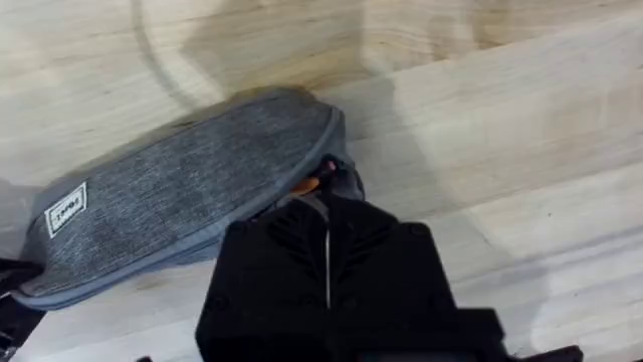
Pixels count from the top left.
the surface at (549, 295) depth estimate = 0.402m
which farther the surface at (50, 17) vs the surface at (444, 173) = The surface at (444, 173)
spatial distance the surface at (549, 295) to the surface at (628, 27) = 0.273m
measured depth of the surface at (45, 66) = 0.237m
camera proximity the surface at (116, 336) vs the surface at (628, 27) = The surface at (628, 27)
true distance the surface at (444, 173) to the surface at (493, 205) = 0.064m
